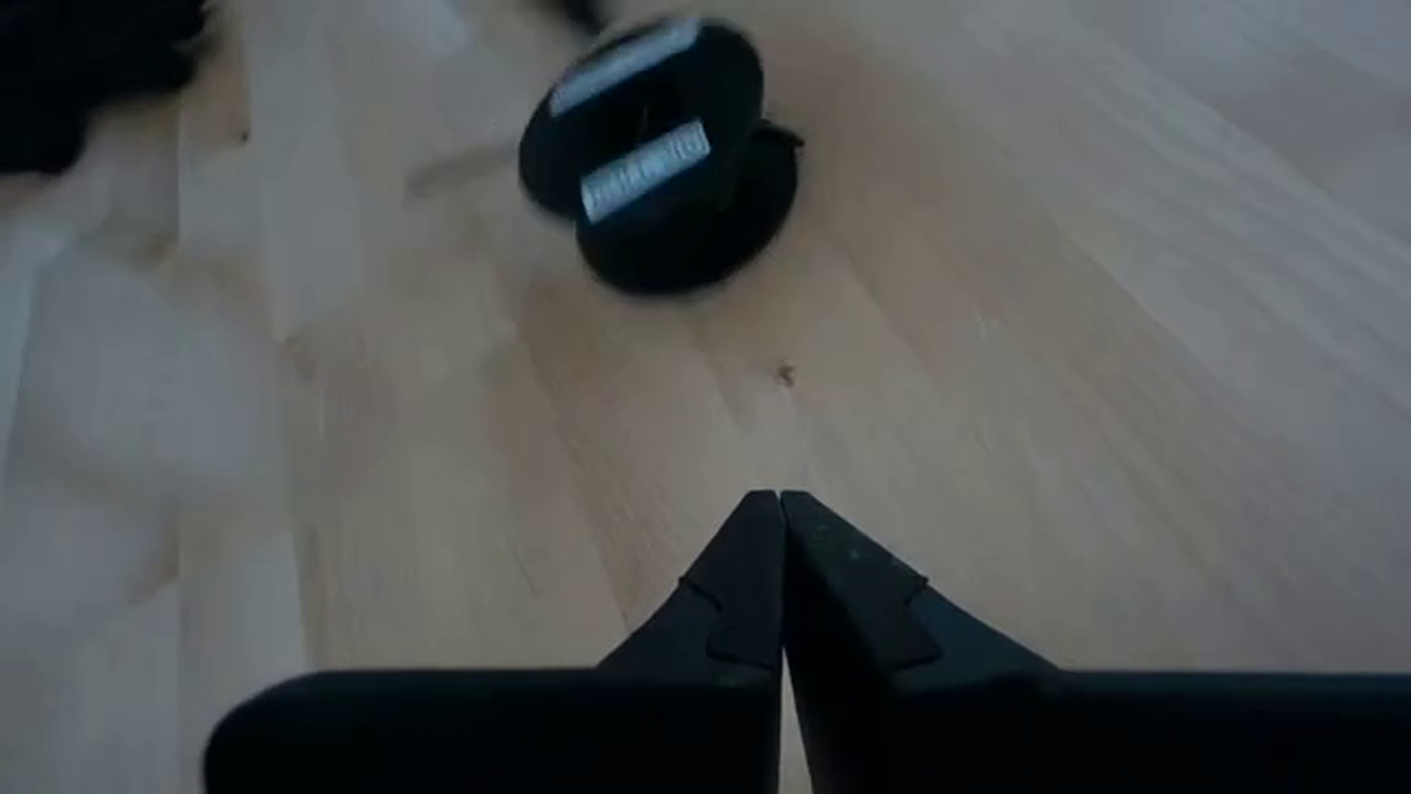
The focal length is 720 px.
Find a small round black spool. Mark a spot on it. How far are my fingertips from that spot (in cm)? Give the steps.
Where the fingertips would meet: pixel (780, 521), depth ≈ 10.9 cm
Small round black spool: pixel (673, 212), depth ≈ 16.3 cm
Forward = object depth − fingertip depth = 16.3 − 10.9 = 5.4 cm
Right of the fingertips ≈ -1.9 cm
Down from the fingertips ≈ -6.1 cm
Total distance = √(forward² + right² + down²) = √(5.4² + (-1.9)² + (-6.1)²) = 8.4 cm
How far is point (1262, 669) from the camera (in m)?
0.119
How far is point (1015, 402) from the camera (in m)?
0.152
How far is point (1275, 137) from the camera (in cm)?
15.6
